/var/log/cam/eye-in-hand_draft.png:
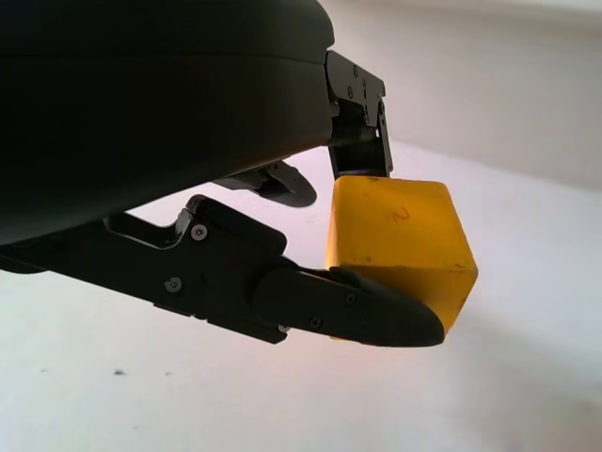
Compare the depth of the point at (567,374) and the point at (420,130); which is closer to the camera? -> The point at (567,374).
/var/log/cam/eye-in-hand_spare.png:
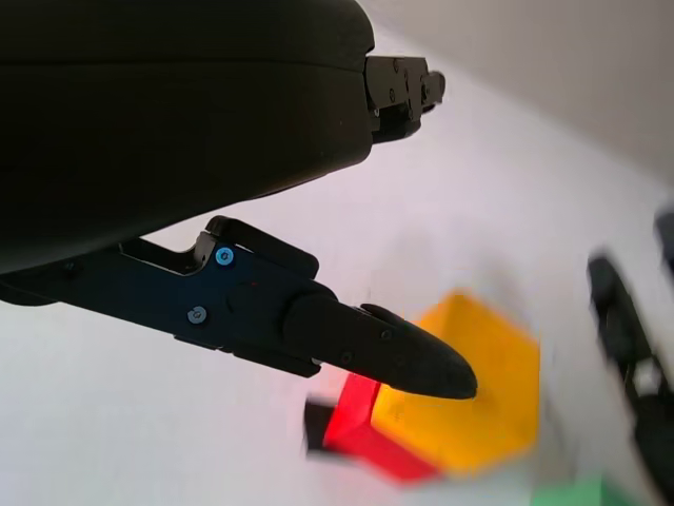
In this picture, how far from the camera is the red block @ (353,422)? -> ~17.5cm.
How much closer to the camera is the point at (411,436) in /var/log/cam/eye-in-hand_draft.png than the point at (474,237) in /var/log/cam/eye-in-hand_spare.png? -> 17.0cm.
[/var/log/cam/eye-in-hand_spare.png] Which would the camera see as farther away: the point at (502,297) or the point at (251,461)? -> The point at (502,297).
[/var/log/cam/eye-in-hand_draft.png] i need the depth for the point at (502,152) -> ~39.2cm.
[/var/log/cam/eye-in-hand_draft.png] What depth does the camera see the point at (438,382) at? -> ~16.6cm.
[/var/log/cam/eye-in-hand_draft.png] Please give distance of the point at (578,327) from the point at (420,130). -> ~27.1cm.
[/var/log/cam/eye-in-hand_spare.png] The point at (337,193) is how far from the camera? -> ~27.3cm.
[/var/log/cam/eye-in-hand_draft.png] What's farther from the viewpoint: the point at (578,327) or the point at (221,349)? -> The point at (578,327).
